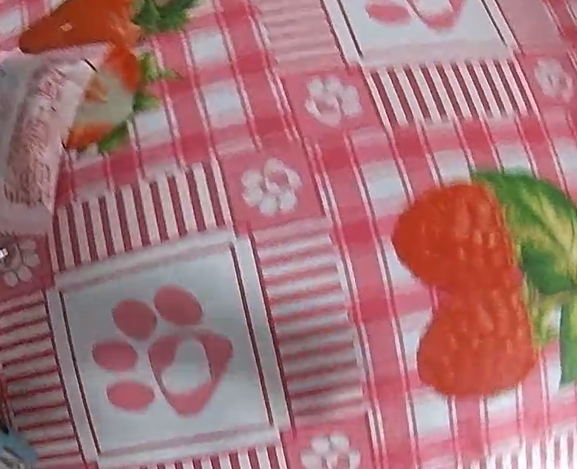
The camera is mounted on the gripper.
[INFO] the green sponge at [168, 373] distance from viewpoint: Can't see any green sponge
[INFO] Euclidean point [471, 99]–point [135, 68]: 203 millimetres
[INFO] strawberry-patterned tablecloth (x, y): [363, 205]
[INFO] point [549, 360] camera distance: 244 millimetres
